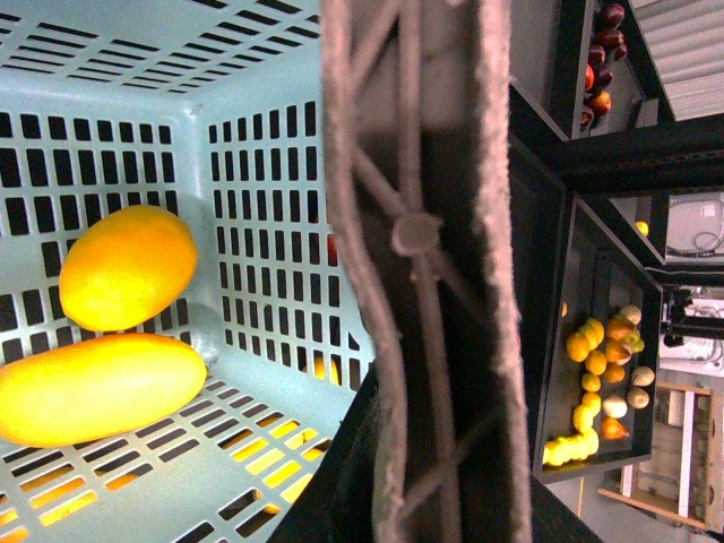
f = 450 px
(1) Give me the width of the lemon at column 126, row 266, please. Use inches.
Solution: About 3.3 inches, judging by the image.
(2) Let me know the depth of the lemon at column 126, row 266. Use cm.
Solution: Looks like 25.2 centimetres.
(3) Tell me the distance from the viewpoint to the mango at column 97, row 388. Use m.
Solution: Roughly 0.249 metres.
